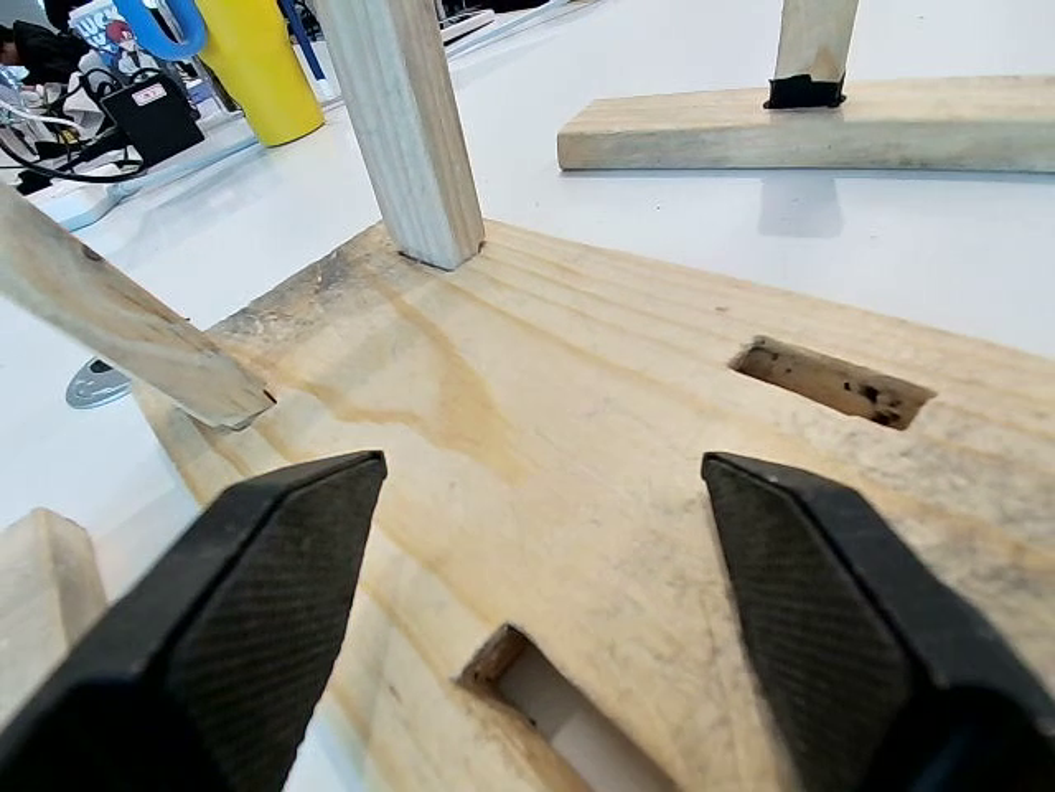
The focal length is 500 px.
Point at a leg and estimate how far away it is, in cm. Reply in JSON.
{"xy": [401, 124], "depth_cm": 17.4}
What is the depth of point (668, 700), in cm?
8.1
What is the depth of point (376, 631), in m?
0.100
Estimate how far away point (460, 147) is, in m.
0.184
